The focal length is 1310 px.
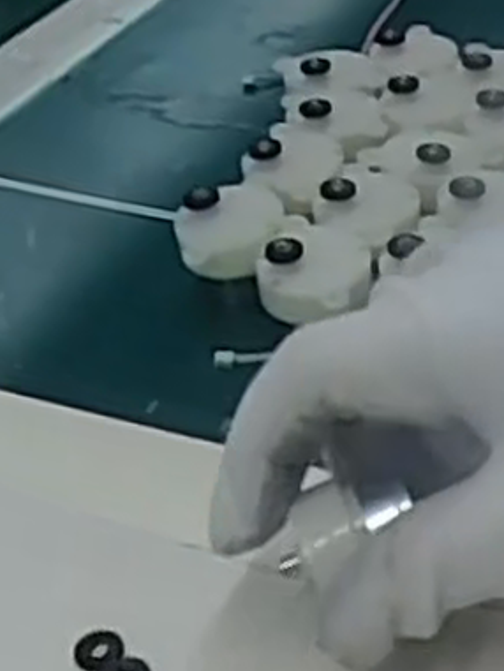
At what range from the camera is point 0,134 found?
1.590ft

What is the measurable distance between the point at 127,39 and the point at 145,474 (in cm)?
26.5

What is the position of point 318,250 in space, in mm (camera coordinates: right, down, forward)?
(19, -24, 367)

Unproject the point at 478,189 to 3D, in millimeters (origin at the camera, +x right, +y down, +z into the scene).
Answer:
(65, -42, 374)

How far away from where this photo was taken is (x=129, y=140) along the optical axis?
1.568ft

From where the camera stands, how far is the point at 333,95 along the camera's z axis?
437 mm

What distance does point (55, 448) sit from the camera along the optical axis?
34.9 centimetres

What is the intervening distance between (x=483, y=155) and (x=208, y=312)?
0.328 ft

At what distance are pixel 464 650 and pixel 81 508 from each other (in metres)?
0.104

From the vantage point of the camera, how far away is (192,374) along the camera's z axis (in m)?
0.362

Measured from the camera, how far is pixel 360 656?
0.847 feet

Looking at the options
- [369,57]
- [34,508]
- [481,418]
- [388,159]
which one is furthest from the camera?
[369,57]

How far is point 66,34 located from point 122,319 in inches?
7.99

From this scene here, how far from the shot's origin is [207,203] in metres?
0.386

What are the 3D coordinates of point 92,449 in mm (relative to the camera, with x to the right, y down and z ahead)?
(-41, 30, 347)

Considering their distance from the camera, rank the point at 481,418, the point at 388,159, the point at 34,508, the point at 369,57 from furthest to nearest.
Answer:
the point at 369,57 → the point at 388,159 → the point at 34,508 → the point at 481,418

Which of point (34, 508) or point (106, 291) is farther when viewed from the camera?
point (106, 291)

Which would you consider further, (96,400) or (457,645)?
(96,400)

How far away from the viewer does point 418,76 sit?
44.2 centimetres

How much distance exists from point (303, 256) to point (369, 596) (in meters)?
0.129

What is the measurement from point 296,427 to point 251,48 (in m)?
0.296

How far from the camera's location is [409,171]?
1.302 ft

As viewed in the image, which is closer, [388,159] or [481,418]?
[481,418]
